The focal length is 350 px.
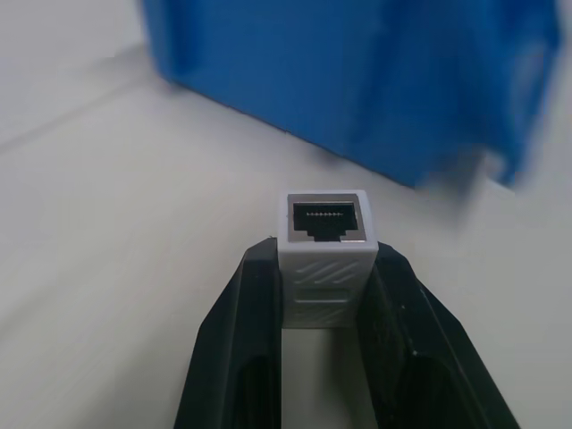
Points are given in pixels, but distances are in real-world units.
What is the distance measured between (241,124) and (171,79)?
38 millimetres

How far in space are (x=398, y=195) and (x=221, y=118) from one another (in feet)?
0.267

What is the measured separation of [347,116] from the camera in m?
0.118

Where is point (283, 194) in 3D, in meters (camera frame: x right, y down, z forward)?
(-0.001, -0.005, 0.084)

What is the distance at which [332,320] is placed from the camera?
87 millimetres

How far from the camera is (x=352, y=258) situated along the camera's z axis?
73 millimetres

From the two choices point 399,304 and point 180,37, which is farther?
point 180,37

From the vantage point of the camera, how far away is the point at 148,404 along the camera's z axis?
0.258 feet

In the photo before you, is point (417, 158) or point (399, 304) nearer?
point (399, 304)

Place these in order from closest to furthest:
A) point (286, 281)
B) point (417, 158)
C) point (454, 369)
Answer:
point (454, 369) < point (286, 281) < point (417, 158)

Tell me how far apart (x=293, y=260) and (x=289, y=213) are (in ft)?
0.038

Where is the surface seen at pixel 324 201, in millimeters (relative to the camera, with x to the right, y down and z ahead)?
(9, -3, 81)

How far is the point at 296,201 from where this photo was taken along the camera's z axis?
0.082 metres

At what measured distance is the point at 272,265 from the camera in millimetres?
75

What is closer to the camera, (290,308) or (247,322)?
(247,322)

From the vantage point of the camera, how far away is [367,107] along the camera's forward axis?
11.0 cm

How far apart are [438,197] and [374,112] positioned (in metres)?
0.043

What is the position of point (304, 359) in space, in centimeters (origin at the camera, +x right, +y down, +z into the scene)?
(0.4, 3.6, 8.7)

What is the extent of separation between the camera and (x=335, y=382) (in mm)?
84

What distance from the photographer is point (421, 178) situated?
0.123 m

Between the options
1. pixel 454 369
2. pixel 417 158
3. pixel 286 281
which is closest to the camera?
pixel 454 369
